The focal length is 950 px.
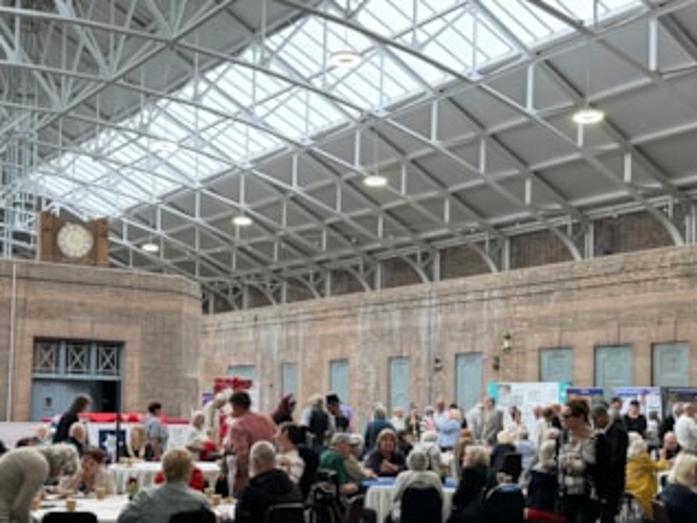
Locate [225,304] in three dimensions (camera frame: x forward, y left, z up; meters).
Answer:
(38.45, 5.04, -1.77)

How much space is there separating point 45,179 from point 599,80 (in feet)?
64.8

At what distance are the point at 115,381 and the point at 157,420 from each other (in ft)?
23.5

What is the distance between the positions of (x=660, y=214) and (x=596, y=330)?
10.1 ft

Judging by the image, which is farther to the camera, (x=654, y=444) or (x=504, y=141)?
(x=504, y=141)

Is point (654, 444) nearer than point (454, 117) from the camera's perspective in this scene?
Yes

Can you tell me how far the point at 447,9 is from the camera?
17409 millimetres

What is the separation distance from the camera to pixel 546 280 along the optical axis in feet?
70.8

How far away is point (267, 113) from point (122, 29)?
8852 millimetres

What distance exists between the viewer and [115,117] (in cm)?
2525

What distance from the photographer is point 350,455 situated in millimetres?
8695

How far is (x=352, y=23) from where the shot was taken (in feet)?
49.7

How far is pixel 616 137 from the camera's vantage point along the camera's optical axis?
1983 cm

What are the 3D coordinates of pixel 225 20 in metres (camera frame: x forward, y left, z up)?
(21.08, 2.70, 5.20)

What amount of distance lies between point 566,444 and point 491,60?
13253mm

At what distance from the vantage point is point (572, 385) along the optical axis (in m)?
20.4

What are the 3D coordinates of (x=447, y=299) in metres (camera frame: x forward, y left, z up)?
(24.00, -2.49, -1.00)

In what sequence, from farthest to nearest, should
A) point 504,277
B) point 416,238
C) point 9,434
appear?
point 416,238 → point 504,277 → point 9,434

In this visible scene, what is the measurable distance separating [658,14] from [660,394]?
265 inches

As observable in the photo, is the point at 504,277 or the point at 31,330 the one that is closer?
the point at 31,330

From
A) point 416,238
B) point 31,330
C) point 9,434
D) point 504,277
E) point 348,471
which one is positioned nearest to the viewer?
point 348,471

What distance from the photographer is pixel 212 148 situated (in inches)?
982

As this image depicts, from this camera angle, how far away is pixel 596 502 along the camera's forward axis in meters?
6.89
